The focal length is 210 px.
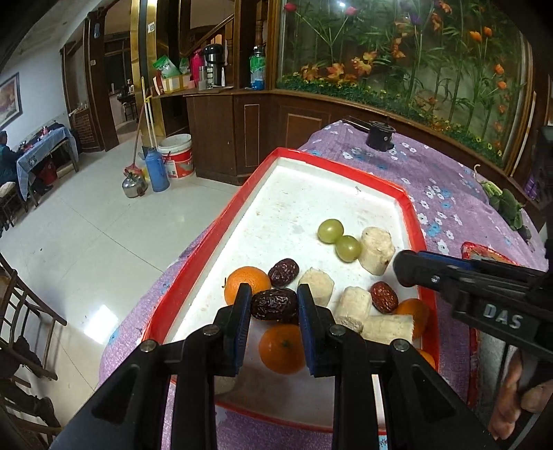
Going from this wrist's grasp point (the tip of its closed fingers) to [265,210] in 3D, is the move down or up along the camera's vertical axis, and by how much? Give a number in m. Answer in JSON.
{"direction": "up", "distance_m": 0.061}

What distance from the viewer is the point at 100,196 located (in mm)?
1540

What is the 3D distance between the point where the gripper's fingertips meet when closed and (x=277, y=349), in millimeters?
38

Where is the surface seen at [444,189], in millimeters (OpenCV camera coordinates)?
(367, -95, 343)

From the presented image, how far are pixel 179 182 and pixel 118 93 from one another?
3585 millimetres

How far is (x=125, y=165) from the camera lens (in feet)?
6.40

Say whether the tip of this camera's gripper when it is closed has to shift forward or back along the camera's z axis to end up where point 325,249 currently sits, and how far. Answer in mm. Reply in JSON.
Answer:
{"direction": "forward", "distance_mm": 73}

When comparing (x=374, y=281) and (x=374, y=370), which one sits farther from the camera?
(x=374, y=281)

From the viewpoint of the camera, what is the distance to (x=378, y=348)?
0.07 m

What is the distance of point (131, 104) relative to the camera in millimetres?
3079

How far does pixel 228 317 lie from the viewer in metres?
0.09

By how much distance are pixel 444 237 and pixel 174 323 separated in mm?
343

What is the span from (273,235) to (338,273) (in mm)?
73

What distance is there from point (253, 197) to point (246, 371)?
18.0 centimetres

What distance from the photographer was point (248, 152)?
1.46m

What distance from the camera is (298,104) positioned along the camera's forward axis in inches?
45.49

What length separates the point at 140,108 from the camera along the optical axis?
142.0 cm

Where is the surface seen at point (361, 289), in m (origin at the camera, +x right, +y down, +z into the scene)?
(0.066, 0.042, 0.147)

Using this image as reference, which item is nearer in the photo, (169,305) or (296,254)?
(169,305)

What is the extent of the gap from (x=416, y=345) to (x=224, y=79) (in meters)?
1.75

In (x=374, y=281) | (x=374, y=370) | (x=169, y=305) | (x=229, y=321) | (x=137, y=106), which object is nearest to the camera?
(x=374, y=370)

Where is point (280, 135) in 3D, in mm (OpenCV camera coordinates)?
(47, -678, 1353)

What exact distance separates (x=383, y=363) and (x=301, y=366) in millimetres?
64

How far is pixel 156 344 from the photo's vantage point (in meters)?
0.07

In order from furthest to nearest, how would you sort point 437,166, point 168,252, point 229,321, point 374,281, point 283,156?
point 168,252
point 437,166
point 283,156
point 374,281
point 229,321

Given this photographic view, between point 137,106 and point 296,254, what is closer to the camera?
point 296,254

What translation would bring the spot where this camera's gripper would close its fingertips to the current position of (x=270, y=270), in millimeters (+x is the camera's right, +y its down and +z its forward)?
(-2, -6, 36)
